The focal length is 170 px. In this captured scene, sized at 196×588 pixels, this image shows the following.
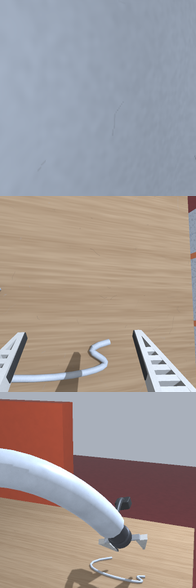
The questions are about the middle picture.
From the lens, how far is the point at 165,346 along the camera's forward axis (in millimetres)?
228

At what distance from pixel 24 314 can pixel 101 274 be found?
0.10 m

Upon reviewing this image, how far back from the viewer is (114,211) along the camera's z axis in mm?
219

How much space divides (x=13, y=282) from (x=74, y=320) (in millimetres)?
76

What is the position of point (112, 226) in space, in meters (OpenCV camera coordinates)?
(0.018, -0.084, 0.216)

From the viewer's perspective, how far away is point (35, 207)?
18.7cm

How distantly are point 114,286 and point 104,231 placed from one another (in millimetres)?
69

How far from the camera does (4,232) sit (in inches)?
6.87

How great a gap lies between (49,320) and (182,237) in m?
0.21

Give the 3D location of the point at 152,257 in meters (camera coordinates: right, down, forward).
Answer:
(0.072, -0.048, 0.232)

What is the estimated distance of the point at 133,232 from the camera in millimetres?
226

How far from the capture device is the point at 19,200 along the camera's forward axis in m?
0.18

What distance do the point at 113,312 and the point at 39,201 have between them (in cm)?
15.0

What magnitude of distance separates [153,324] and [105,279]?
86mm

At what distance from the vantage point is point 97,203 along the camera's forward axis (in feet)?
0.70

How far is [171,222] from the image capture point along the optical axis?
0.25m

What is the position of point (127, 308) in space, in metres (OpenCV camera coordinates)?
(0.036, 0.017, 0.214)

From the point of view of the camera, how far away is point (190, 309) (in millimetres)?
246
